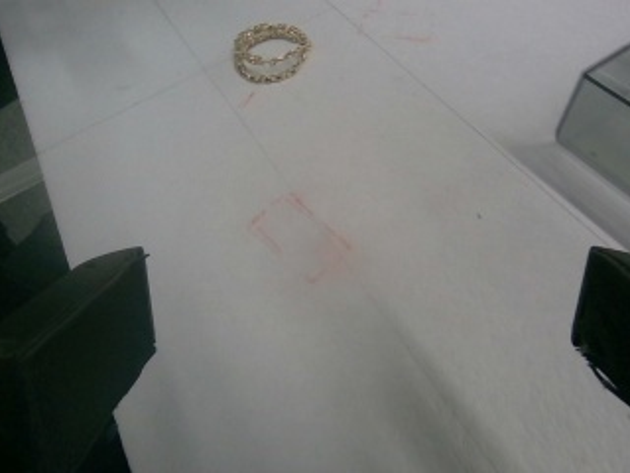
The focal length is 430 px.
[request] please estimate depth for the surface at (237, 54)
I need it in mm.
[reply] 259
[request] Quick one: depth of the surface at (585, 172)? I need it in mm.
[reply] 188
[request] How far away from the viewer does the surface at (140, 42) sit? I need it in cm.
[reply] 28.0
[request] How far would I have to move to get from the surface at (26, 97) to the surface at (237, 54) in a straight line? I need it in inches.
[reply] 5.3
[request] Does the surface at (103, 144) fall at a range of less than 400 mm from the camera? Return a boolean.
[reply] True
